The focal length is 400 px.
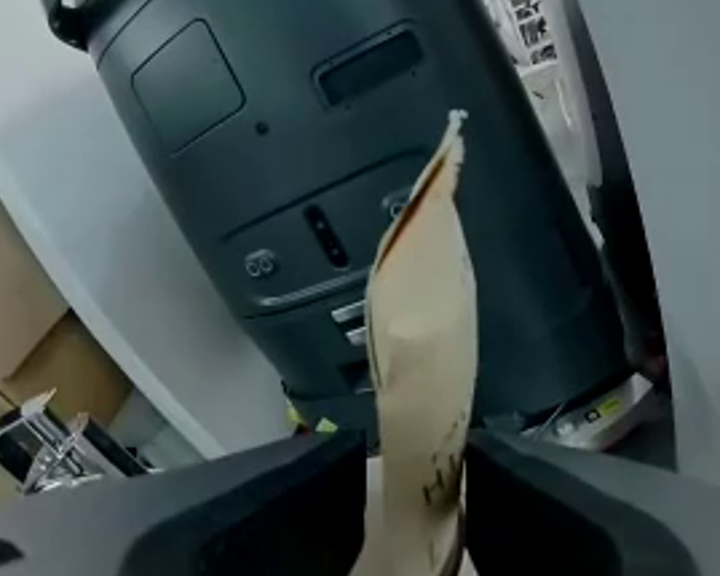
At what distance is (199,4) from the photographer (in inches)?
15.22

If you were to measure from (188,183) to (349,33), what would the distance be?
0.984 feet

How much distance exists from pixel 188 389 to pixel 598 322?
0.714 metres

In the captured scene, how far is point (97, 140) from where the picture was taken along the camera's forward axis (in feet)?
2.186

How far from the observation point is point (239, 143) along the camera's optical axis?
47.0 centimetres

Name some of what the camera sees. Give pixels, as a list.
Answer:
- sleeve (424, 349)

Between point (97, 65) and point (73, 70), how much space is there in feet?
0.718

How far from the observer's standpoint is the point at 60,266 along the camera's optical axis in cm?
60.8

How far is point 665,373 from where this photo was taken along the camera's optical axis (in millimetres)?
550

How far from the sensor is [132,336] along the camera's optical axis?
67.5 centimetres

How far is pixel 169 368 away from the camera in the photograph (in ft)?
2.377

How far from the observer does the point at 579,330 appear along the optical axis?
0.524m

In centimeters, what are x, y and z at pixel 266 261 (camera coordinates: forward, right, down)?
(55.8, -13.0, -3.5)

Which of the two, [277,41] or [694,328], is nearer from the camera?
[694,328]

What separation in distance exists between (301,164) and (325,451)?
413 mm

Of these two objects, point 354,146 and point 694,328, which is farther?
point 354,146

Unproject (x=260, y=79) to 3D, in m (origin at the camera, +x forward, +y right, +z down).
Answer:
(0.419, -0.118, -0.233)

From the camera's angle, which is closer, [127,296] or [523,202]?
[523,202]
